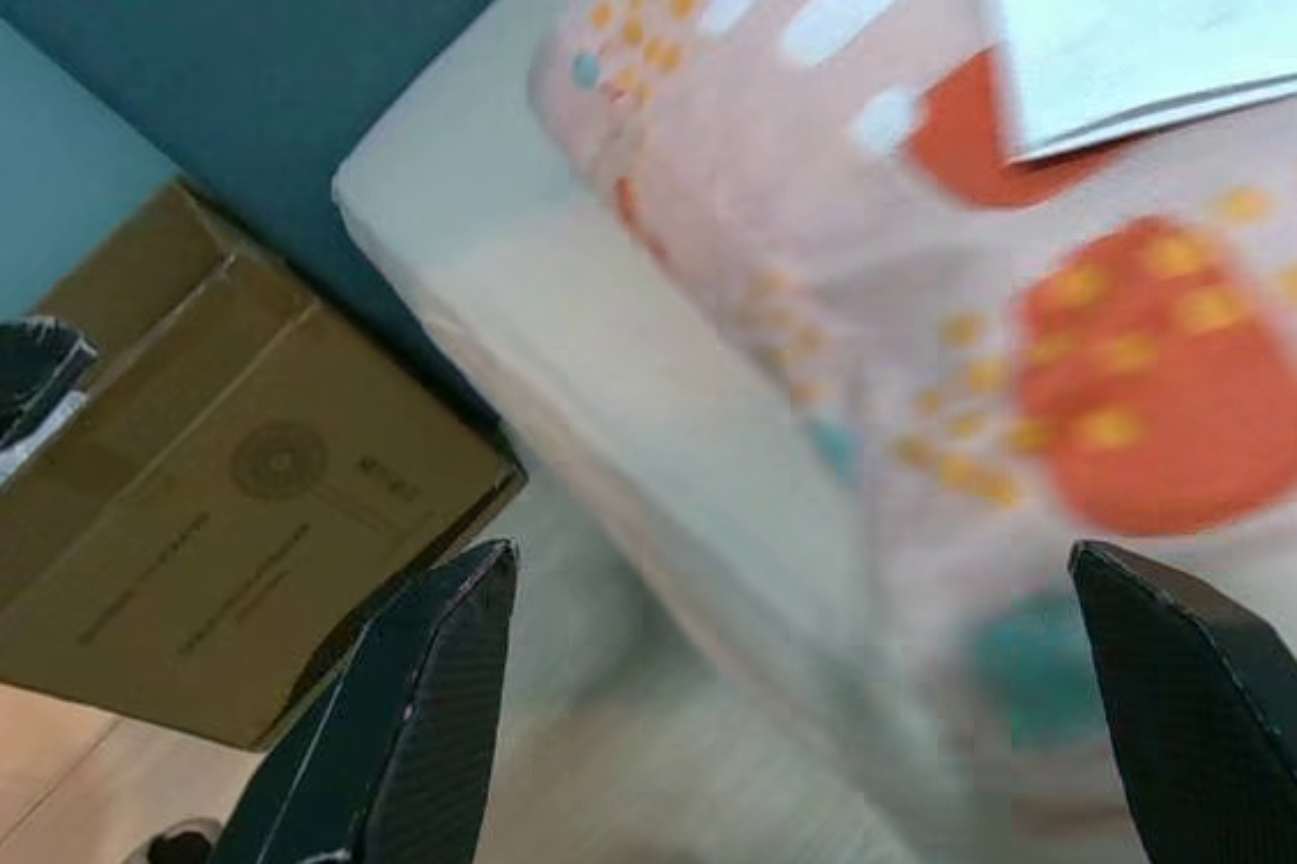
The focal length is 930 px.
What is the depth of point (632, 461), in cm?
47.1
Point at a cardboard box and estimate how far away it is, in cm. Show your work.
Pixel: (210, 510)
Opposite edges: (7, 682), (346, 321)
Apparent size = √((346 − 7)² + (682 − 321)²) = 495 px
Real size ≈ 43.1 cm
Distance = focal length × real size ÷ apparent size = 930 × 43.1 ÷ 495 = 81.0 cm
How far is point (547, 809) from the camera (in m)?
0.858
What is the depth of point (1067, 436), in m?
0.201
